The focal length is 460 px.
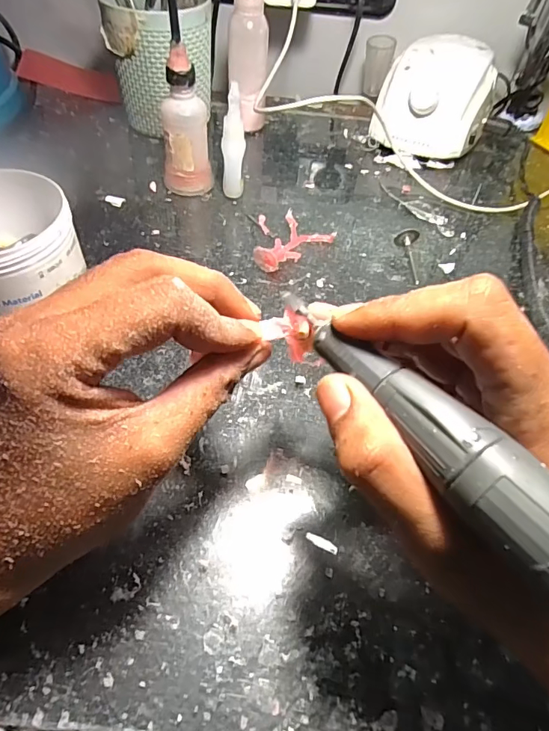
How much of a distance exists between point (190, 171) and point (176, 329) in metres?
0.294

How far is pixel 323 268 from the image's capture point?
1.201 feet

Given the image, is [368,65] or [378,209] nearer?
[378,209]

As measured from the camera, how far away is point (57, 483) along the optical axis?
5.72 inches

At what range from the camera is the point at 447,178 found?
459 mm

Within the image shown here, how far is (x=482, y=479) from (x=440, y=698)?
138 mm

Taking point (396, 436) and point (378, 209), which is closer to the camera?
point (396, 436)

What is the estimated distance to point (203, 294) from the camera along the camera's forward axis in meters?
0.177

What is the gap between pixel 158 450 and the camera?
0.516 ft

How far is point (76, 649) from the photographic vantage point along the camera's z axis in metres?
0.200

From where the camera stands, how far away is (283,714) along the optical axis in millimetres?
192

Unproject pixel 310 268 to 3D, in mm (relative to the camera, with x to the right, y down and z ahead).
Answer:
(29, -76, 364)

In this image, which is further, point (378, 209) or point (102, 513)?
point (378, 209)

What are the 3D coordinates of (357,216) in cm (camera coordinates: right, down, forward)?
(7.5, -13.4, 41.3)

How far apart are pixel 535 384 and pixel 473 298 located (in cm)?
3.0

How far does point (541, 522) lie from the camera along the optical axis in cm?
11.4

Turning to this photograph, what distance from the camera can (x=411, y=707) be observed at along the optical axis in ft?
0.646

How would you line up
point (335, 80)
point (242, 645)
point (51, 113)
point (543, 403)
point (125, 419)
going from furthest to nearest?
point (335, 80) → point (51, 113) → point (242, 645) → point (125, 419) → point (543, 403)

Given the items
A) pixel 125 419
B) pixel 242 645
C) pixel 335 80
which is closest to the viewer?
pixel 125 419

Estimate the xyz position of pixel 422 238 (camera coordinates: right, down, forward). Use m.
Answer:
(0.127, -0.109, 0.396)

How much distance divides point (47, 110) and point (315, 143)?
0.286 m

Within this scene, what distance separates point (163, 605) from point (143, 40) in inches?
16.81

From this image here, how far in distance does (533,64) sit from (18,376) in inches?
22.50
